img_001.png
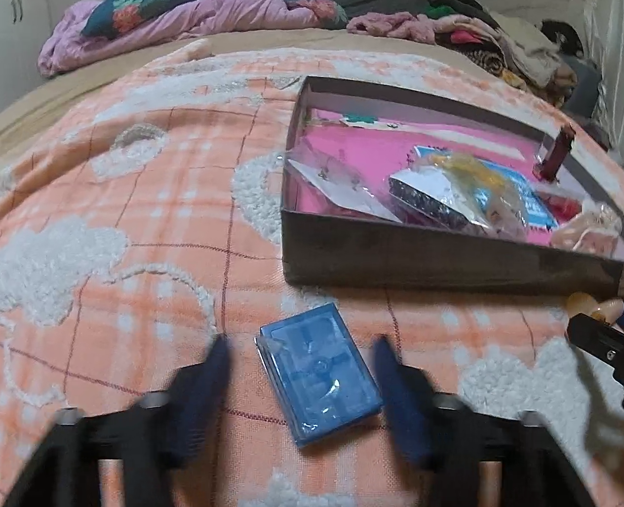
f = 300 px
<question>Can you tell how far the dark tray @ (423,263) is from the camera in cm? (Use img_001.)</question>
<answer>around 12.5 centimeters</answer>
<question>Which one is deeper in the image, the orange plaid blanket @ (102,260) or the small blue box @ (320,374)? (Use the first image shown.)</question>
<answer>the orange plaid blanket</answer>
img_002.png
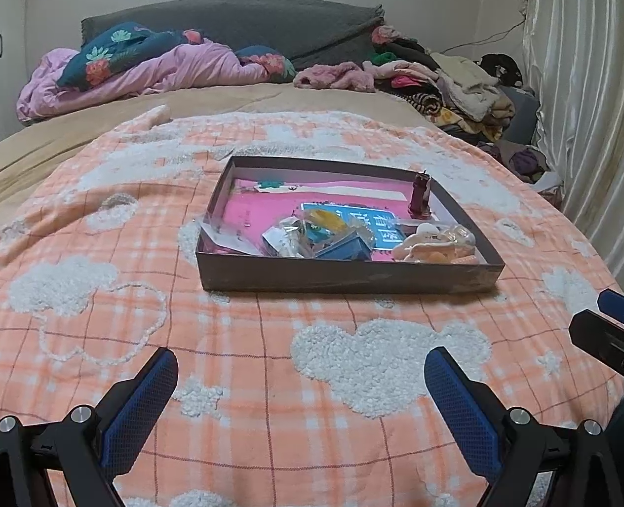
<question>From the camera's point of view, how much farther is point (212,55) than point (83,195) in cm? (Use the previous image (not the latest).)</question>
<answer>around 38.7 centimeters</answer>
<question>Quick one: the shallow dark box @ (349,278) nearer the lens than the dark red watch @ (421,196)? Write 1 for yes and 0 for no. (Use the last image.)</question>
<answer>1</answer>
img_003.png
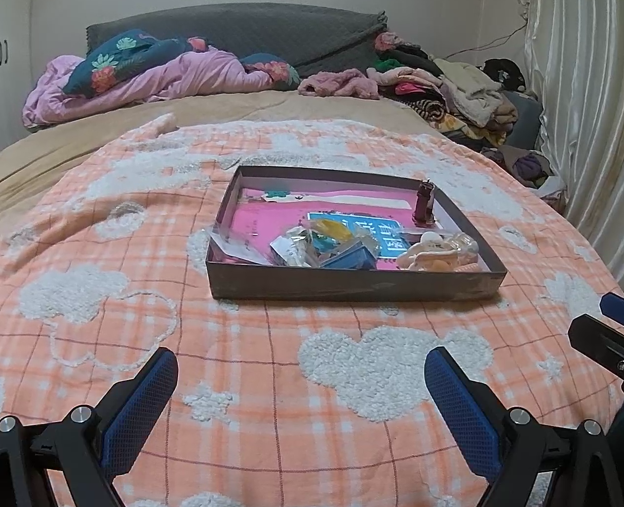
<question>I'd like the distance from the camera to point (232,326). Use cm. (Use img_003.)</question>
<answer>around 24.0 centimeters</answer>
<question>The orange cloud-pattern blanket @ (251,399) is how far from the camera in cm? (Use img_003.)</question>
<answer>around 19.4 centimeters</answer>
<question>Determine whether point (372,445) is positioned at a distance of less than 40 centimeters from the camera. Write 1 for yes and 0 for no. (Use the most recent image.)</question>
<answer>1</answer>
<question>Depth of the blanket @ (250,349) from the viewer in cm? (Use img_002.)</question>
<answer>around 21.5 centimeters</answer>
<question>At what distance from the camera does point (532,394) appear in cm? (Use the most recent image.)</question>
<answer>around 20.5 centimeters</answer>
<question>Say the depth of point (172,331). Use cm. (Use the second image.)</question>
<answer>around 21.4 centimeters</answer>
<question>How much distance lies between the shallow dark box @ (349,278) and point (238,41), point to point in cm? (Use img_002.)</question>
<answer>around 203.1 centimeters</answer>
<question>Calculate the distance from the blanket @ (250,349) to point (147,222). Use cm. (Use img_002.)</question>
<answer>around 21.0 centimeters</answer>
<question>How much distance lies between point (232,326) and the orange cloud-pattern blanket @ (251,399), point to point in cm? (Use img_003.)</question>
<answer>around 6.7 centimeters</answer>
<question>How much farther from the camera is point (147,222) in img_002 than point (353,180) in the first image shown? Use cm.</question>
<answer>15.6 centimeters</answer>
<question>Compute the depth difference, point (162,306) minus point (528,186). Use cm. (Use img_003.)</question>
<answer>around -104.3 centimeters</answer>
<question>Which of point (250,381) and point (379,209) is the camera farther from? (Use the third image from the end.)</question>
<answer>point (379,209)</answer>
